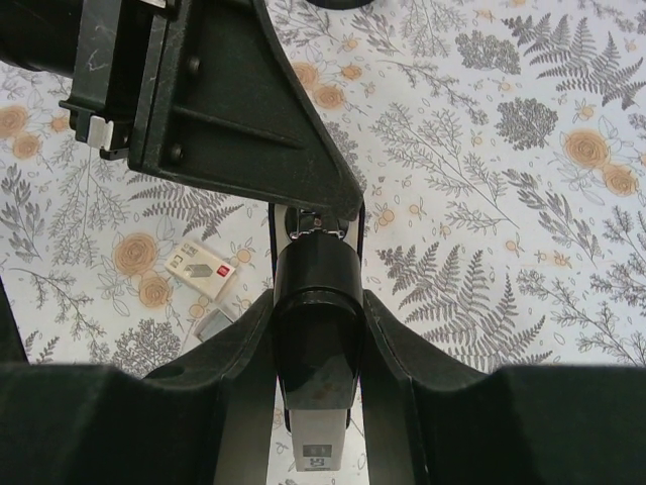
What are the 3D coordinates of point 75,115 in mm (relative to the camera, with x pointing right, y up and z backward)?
(-74, 39, -117)

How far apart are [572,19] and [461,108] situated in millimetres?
172

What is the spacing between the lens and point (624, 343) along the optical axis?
310 millimetres

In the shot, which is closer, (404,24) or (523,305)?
(523,305)

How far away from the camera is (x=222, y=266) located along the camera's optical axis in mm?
327

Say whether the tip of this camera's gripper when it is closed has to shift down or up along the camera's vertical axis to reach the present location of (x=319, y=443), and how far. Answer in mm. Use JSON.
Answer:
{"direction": "down", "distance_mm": 52}

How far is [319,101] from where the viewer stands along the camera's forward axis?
39.8 cm

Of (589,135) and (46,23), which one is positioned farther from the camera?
(589,135)

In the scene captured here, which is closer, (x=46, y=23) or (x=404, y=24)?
(x=46, y=23)

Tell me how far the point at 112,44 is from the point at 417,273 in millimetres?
275

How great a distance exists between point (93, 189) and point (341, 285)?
35.2cm

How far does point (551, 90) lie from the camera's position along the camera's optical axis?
39.2 centimetres

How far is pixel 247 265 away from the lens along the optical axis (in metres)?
0.345

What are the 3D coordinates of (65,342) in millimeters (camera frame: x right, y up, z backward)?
(-216, -80, -329)

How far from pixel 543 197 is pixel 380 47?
0.739 feet

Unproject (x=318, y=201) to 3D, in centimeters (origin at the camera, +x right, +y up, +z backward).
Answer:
(-0.2, 1.8, -15.8)

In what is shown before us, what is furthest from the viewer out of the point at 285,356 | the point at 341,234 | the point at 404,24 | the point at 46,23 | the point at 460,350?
the point at 404,24

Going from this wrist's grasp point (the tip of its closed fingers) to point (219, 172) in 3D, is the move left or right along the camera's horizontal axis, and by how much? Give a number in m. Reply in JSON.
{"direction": "left", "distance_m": 0.037}

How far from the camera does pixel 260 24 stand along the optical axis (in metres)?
0.130

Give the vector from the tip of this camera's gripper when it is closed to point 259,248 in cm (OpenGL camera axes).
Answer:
(-5.4, 1.8, -20.0)

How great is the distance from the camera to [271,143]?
5.83 inches

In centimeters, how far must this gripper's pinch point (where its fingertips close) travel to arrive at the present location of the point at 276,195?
4.3

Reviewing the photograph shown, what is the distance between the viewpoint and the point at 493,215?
0.350 m

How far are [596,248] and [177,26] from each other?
1.180 ft

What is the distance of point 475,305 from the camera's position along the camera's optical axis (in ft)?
1.066

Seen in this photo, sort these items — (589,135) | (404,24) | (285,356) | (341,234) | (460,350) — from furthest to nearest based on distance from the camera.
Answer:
(404,24), (589,135), (460,350), (341,234), (285,356)

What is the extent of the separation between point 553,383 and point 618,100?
18.42 inches
